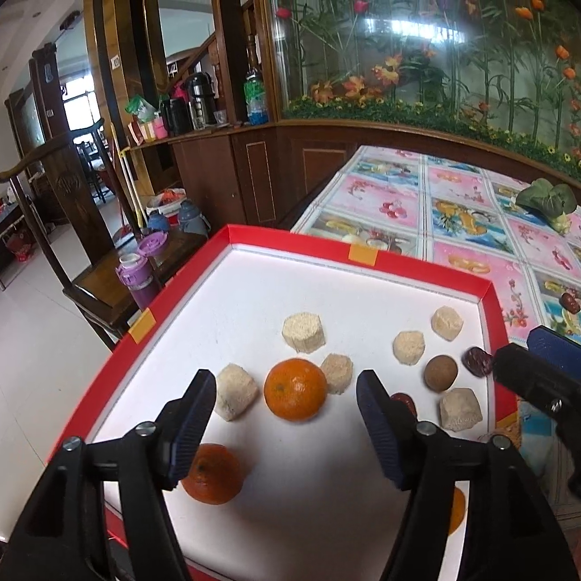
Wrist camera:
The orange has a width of 3.3 centimetres.
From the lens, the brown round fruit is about 14.5 centimetres away.
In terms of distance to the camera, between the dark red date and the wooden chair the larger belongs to the wooden chair.
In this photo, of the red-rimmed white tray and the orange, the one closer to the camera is the orange.
